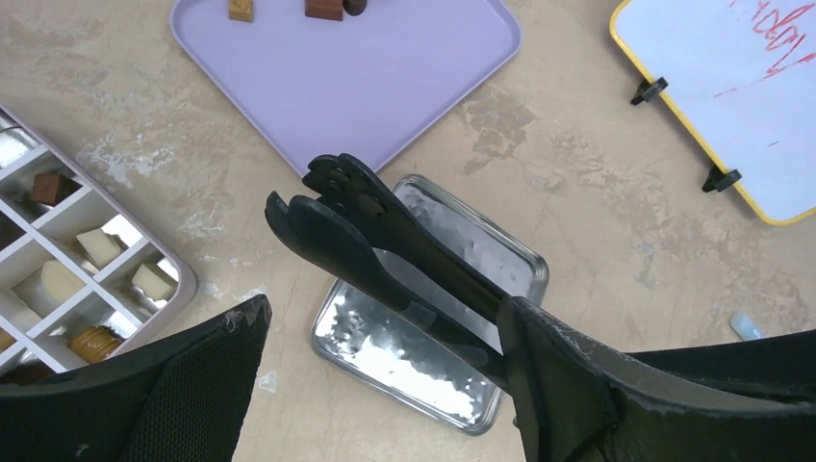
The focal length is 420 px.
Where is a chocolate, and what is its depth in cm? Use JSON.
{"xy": [55, 187], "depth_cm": 27.3}
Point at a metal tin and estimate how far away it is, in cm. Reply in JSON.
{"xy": [364, 339], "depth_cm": 35.8}
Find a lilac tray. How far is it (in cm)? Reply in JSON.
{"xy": [341, 87], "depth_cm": 39.3}
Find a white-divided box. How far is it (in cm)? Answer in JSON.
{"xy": [40, 228], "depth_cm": 25.9}
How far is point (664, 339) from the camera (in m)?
0.47
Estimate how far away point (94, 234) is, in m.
0.29
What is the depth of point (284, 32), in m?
0.38
